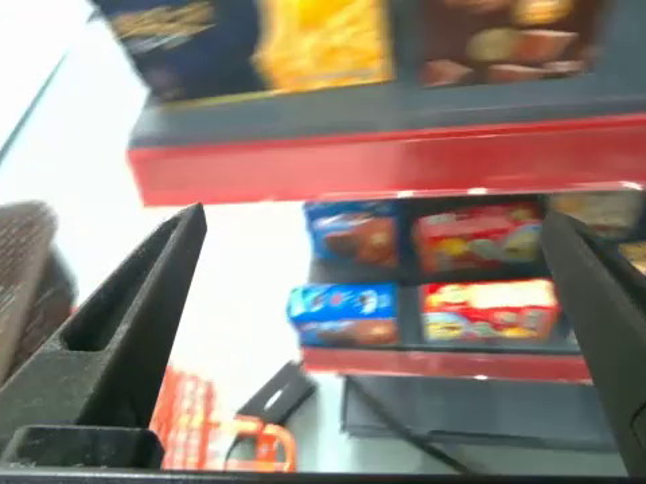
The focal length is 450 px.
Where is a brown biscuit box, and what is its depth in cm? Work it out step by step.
Position in the image: (494, 41)
Opposite edges: (423, 43), (595, 43)
Size in pixels = 595 - 423 = 172 px
Physical size ≈ 7.7 cm
Depth = focal length × physical size / size in pixels = 450 × 7.7 / 172 = 20.1 cm
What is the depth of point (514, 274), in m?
0.602
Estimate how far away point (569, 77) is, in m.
0.218
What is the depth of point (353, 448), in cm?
95.5
